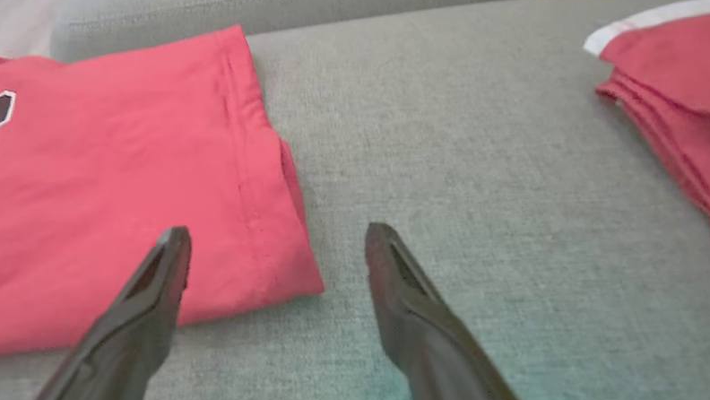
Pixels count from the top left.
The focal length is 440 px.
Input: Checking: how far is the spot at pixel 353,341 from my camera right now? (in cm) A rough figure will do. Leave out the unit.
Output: 13
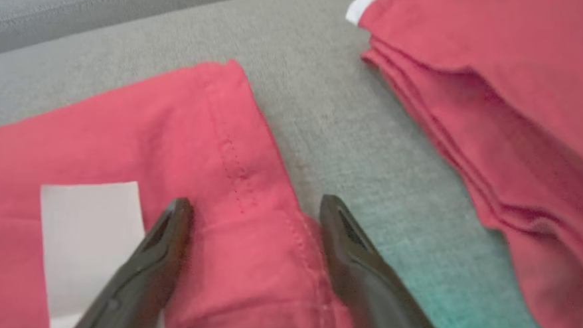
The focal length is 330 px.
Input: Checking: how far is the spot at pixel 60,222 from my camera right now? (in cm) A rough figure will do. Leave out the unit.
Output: 8
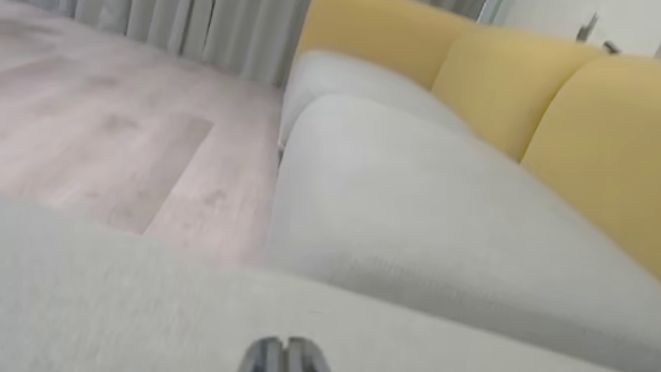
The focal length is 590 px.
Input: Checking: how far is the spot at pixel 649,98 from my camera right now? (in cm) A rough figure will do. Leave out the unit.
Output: 126
